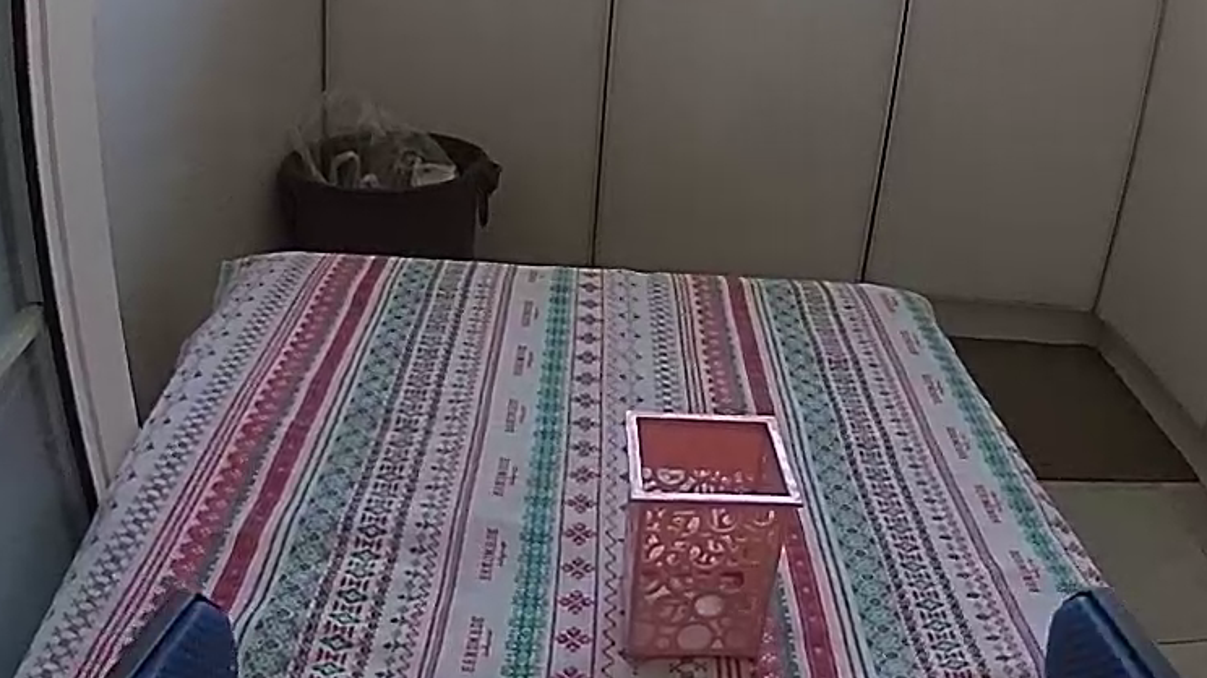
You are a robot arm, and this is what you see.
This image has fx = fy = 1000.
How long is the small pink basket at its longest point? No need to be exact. 12 cm.
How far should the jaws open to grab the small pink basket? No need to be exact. 7 cm.
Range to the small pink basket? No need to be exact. 45 cm.
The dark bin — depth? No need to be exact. 118 cm.
